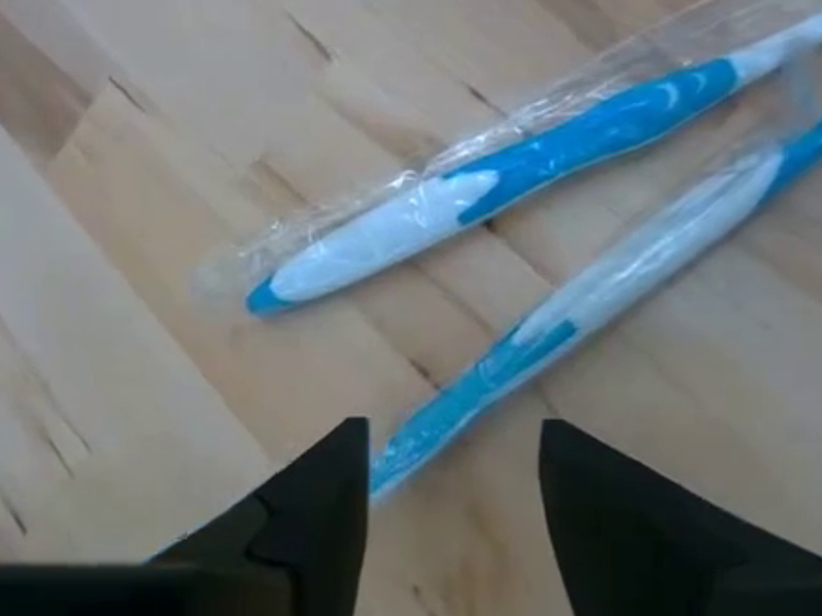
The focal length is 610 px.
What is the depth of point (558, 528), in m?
0.09
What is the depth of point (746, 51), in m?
0.12
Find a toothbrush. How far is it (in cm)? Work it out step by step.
Pixel: (693, 223)
Edges: (579, 274), (613, 319)
Apparent span = sqrt((613 - 579)^2 + (319 - 274)^2) = 56 px
Actual span ≈ 1.2 cm
Distance = focal length * actual span / apparent span = 610 * 1.2 / 56 = 13.1 cm
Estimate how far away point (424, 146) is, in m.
0.15
